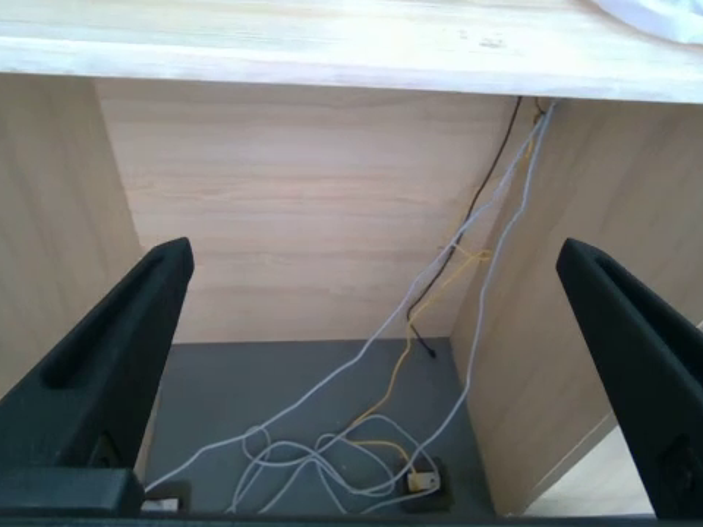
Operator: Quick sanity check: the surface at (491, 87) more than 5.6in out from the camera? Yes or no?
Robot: Yes.
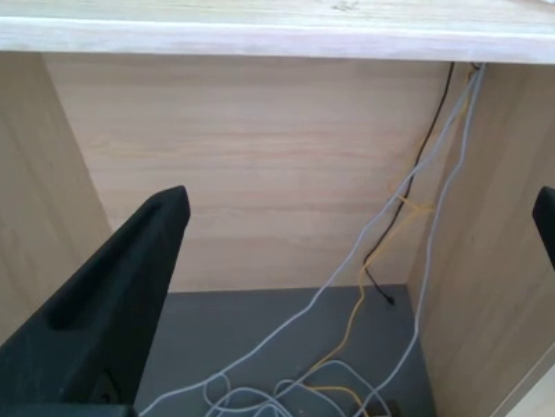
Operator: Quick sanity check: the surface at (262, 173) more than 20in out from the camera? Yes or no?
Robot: Yes.
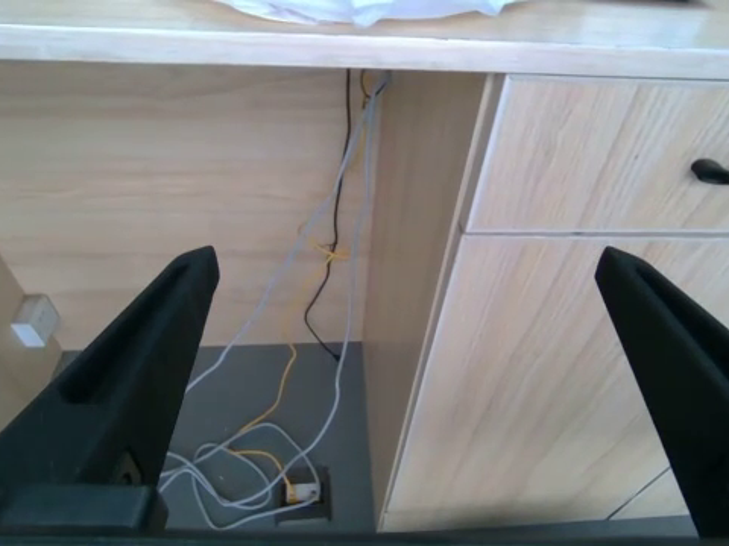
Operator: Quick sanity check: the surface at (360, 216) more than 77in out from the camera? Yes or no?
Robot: No.
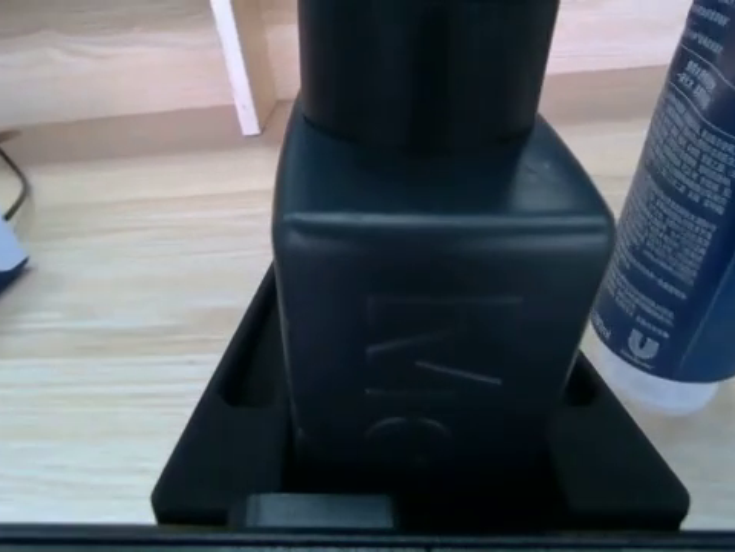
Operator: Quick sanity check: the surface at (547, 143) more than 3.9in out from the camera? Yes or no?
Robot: No.
